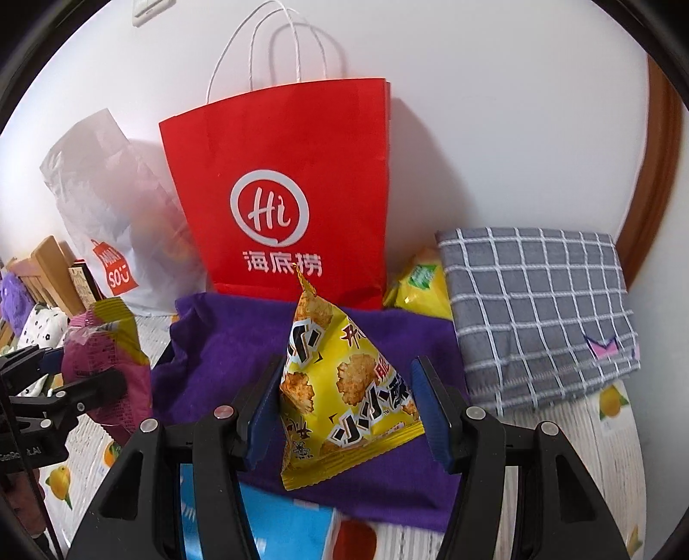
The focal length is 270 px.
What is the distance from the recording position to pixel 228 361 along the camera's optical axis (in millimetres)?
288

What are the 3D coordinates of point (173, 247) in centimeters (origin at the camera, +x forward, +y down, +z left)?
(29.3, -6.1, 23.4)

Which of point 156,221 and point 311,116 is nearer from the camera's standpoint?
point 311,116

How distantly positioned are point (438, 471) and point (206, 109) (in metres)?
0.378

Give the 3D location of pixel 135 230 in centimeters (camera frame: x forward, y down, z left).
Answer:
(23.7, -7.6, 26.0)

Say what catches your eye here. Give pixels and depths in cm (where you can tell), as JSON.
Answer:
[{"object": "pink bag", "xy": [108, 344]}, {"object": "folded grey checked cloth", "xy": [538, 309], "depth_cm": 26.9}, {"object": "yellow triangular snack pack", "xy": [340, 388], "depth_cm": 9.2}, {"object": "purple cloth", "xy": [387, 340], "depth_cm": 29.6}, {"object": "red paper bag", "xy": [292, 194], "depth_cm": 22.4}, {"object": "yellow-green packet", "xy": [422, 284], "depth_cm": 30.9}]

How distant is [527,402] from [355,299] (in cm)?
22.3

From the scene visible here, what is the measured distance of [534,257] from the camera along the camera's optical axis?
29.1cm

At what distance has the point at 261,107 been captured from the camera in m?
0.171

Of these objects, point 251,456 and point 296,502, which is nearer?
point 251,456

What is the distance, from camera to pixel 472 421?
6.7 cm

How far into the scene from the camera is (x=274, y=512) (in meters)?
0.129

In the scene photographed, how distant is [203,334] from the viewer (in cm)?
30.9

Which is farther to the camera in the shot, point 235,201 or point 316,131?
point 235,201

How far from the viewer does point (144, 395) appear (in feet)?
0.409

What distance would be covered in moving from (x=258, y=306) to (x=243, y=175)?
163 millimetres

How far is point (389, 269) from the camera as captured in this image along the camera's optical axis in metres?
0.403

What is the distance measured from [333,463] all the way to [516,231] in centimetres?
34.5
